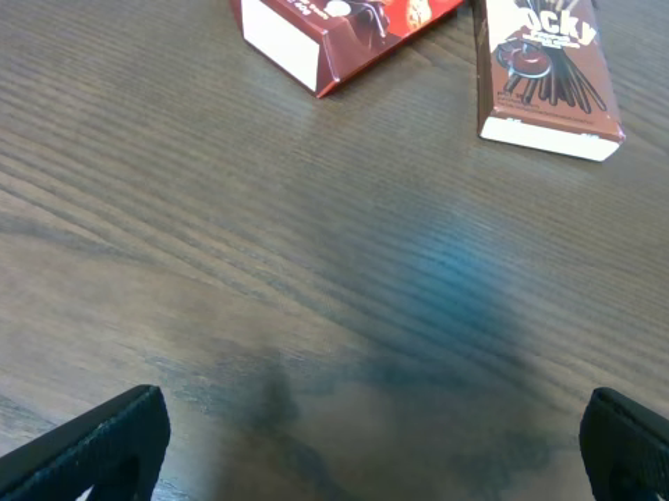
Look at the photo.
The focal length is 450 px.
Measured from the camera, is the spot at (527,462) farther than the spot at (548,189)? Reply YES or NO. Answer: NO
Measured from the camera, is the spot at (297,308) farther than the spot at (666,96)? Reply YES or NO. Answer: NO
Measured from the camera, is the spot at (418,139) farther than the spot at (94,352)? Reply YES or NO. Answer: YES
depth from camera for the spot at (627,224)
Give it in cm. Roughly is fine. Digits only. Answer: 24
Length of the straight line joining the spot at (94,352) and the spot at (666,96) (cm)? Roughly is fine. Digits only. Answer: 37
